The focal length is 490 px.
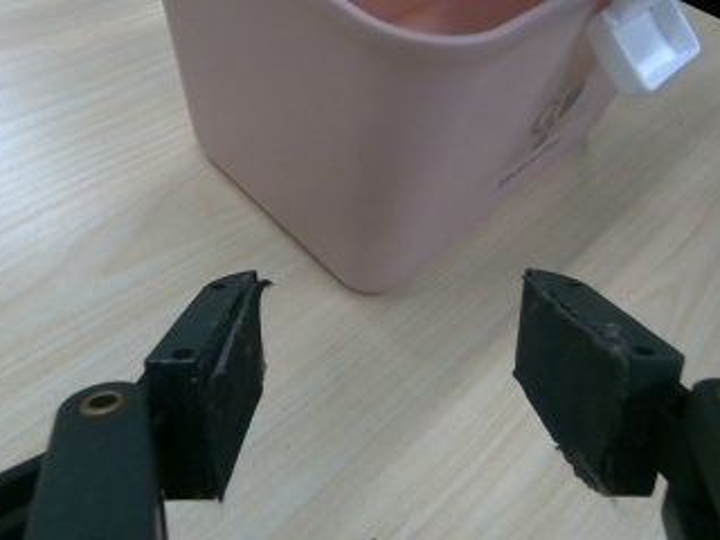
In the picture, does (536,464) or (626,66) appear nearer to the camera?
(626,66)

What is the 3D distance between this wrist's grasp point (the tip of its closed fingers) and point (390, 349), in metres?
0.100

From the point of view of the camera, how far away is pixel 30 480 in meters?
0.062

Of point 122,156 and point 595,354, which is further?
point 122,156

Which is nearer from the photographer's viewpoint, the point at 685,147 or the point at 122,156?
the point at 122,156

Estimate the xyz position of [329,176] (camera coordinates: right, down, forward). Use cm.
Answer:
(-1.1, -3.4, 17.9)

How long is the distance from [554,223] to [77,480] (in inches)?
9.93

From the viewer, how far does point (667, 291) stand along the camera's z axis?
243 millimetres

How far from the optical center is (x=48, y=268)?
0.215 metres

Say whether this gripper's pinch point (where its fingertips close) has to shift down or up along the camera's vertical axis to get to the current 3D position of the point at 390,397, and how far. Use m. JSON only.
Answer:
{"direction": "down", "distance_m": 0.045}

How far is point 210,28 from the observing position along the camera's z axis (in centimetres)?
17.8

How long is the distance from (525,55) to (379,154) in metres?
0.052

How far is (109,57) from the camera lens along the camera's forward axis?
11.86 inches

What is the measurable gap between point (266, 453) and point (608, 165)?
0.252 m

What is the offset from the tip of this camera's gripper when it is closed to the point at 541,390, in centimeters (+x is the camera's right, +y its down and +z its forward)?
(2.5, 1.6, -2.2)

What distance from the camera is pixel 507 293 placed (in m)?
0.231

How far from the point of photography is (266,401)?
19.1 cm

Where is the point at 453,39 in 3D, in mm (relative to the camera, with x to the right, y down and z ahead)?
(23, -56, 118)

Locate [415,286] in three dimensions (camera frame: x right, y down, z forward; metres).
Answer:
(0.026, 0.008, 0.228)

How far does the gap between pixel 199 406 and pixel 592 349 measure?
0.060m

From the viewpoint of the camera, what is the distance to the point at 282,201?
8.62 inches

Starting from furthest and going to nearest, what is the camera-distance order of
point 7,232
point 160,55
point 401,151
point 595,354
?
1. point 160,55
2. point 7,232
3. point 401,151
4. point 595,354

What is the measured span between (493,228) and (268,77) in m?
0.140

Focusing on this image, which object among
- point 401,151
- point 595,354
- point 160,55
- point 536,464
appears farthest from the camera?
point 160,55

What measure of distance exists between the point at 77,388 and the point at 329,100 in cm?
14.6

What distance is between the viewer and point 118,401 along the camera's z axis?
66mm

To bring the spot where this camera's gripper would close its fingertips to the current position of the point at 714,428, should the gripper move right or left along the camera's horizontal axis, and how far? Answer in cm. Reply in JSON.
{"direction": "right", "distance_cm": 3.4}
